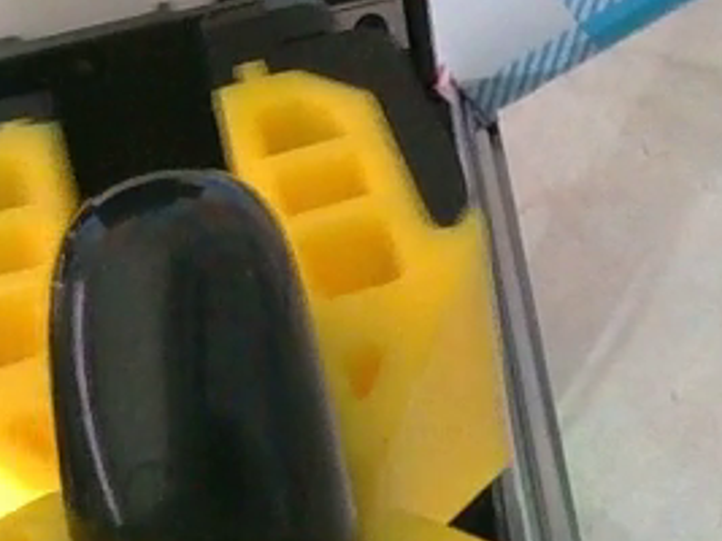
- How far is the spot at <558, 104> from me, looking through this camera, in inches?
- Depth: 25.9 inches.
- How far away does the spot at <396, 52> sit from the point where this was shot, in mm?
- Its depth is about 146 millimeters.
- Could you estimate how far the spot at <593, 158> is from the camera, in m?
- Estimated at 0.611 meters.
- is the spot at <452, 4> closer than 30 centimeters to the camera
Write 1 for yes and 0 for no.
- 0
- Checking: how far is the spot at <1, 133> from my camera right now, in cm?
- About 13.6 centimeters from the camera.
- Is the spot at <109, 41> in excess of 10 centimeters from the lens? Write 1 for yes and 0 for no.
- 1
